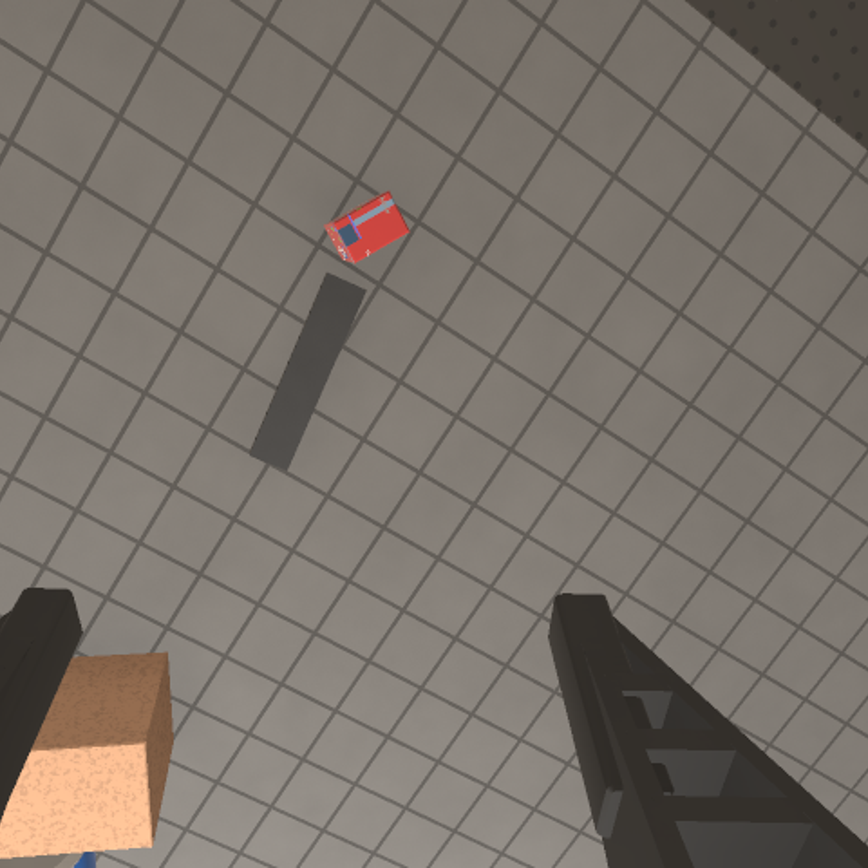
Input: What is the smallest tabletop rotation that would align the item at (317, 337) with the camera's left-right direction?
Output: 64°
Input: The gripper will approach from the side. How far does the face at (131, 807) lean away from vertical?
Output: 90°
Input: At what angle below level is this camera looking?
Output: 72°
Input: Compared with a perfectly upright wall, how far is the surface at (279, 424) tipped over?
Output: 90°
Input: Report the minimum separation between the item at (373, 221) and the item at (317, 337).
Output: 0.9 centimeters
